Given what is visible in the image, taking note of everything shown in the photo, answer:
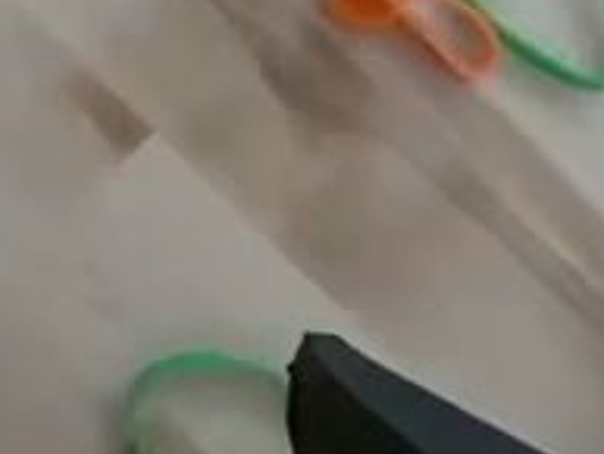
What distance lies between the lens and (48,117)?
0.22m

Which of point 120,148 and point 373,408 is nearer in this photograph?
point 373,408

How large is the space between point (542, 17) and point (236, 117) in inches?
3.00

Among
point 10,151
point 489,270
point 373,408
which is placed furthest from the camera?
point 489,270

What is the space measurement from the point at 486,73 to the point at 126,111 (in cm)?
8.3

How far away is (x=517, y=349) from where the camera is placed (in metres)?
0.25

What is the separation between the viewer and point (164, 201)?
0.745ft

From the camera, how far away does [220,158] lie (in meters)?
0.23

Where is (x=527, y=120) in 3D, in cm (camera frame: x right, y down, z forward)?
(4.9, -2.5, 25.2)

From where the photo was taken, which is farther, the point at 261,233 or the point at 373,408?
the point at 261,233

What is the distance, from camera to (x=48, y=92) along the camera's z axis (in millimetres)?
222

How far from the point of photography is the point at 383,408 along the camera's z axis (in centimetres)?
9.1

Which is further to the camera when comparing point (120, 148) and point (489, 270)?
point (489, 270)

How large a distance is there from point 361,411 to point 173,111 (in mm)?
149

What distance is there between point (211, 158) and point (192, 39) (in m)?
0.03

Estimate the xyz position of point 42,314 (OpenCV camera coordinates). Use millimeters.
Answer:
(-57, 19, 217)

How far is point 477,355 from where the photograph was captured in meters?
0.24

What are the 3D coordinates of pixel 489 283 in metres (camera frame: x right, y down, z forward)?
(0.040, 0.013, 0.246)

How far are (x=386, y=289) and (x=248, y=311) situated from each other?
0.03 metres

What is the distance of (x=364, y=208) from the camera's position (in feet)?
0.79

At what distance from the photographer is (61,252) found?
0.22 metres

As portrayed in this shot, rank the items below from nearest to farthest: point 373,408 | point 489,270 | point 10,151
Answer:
1. point 373,408
2. point 10,151
3. point 489,270
